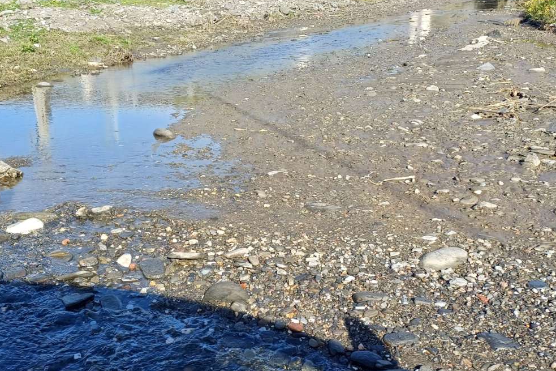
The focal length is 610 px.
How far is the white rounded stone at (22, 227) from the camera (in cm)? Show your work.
Edge pixels: (6, 232), (43, 222)
Physical span ≈ 28.1 cm
Span in the image = √((43 − 6)² + (232 − 222)²) = 38 px
Depth = focal length × physical span ÷ span in the image = 610 × 28.1 ÷ 38 = 451.1 cm
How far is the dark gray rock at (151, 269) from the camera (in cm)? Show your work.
Edge pixels: (139, 267), (165, 267)
Physical span ≈ 16.5 cm
Span in the image = 165 − 139 = 26 px
Depth = focal length × physical span ÷ span in the image = 610 × 16.5 ÷ 26 = 387.1 cm
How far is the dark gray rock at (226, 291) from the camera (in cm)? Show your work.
Edge pixels: (204, 294), (249, 296)
Physical span ≈ 25.9 cm
Span in the image = √((249 − 204)² + (296 − 294)²) = 45 px
Depth = focal length × physical span ÷ span in the image = 610 × 25.9 ÷ 45 = 351.1 cm
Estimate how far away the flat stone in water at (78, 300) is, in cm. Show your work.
Edge pixels: (62, 303), (94, 296)
Physical span ≈ 18.7 cm
Span in the image = √((94 − 62)² + (303 − 296)²) = 33 px
Depth = focal length × physical span ÷ span in the image = 610 × 18.7 ÷ 33 = 345.7 cm
